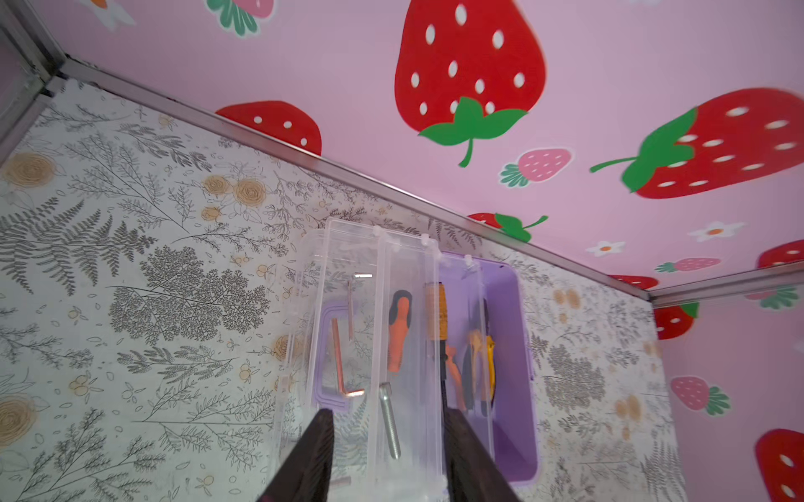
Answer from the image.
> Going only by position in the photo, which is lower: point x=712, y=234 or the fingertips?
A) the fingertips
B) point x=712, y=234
A)
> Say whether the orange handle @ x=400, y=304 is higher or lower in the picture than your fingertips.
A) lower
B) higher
B)
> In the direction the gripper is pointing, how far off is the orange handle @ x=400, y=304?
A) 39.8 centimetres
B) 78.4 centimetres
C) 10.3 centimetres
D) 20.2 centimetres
D)
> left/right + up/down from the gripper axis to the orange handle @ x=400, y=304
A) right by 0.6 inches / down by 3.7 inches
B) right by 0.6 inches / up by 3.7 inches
A)
